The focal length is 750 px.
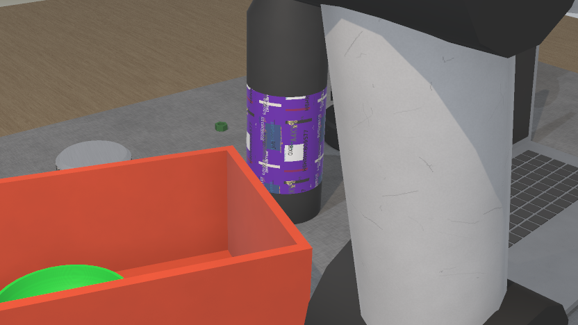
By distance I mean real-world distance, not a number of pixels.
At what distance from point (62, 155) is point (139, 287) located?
0.254 m

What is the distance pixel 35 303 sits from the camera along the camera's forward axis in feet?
1.698

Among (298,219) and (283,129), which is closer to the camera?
(283,129)

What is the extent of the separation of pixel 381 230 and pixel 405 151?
0.048 metres

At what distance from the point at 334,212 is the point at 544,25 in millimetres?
624

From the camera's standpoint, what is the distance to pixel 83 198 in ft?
2.321

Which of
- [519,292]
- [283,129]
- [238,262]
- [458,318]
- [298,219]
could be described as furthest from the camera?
[298,219]

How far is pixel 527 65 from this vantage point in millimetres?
987

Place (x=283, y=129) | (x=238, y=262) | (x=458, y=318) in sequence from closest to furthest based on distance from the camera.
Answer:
(x=458, y=318) < (x=238, y=262) < (x=283, y=129)

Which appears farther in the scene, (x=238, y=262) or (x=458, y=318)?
(x=238, y=262)

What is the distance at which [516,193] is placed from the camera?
0.905 meters

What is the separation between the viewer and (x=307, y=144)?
81.3 centimetres

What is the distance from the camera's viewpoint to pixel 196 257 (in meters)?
0.782

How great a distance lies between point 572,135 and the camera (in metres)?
1.098

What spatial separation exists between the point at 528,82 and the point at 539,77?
0.343 meters

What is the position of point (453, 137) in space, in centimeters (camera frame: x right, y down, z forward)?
(6.4, -1.0, 29.2)

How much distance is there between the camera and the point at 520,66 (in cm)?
97.5

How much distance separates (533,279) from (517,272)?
1.8 centimetres

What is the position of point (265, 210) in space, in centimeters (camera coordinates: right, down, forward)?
(-2.0, 4.2, 65.6)

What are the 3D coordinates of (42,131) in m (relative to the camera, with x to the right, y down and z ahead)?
(-0.348, -0.044, 1.060)

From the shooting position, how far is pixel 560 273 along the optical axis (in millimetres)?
758

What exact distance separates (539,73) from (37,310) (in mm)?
1056
